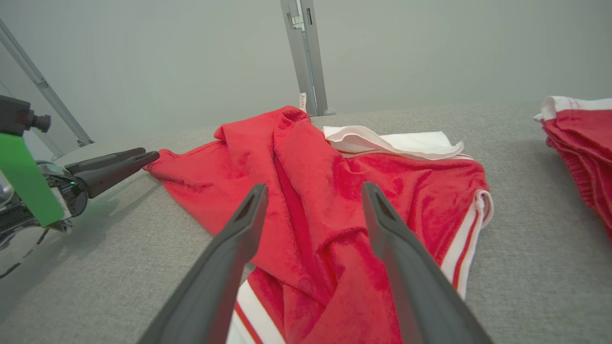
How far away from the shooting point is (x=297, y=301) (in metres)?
0.143

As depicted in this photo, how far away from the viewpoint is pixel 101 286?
184mm

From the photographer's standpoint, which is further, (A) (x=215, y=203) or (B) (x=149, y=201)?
(B) (x=149, y=201)

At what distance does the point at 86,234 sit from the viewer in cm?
23.4

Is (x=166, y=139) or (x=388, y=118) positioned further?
(x=166, y=139)

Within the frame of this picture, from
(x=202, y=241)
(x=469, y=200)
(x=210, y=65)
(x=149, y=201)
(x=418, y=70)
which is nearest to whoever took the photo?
(x=469, y=200)

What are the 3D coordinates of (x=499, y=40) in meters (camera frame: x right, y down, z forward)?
(0.401, -0.272, 0.470)

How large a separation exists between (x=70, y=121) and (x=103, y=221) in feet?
3.019

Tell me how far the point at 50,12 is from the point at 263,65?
652mm

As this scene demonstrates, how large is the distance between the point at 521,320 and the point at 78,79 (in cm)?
112.3

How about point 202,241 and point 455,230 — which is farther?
point 202,241

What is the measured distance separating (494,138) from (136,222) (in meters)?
0.380

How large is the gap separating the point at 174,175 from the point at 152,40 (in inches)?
22.24

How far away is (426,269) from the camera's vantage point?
0.067 meters

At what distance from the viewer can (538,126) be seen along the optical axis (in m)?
0.250

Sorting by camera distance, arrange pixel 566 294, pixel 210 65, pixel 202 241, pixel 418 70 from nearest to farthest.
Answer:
pixel 566 294 < pixel 202 241 < pixel 418 70 < pixel 210 65

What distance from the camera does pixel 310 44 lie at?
0.555m

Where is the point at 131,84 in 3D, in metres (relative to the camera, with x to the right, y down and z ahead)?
(-0.534, -0.269, 0.712)

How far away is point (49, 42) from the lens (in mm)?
680

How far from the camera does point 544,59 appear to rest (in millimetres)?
467

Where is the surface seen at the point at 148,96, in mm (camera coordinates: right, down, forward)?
(-487, -234, 724)

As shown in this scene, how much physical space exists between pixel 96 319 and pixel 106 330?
0.016m

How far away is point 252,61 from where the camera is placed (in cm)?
60.2
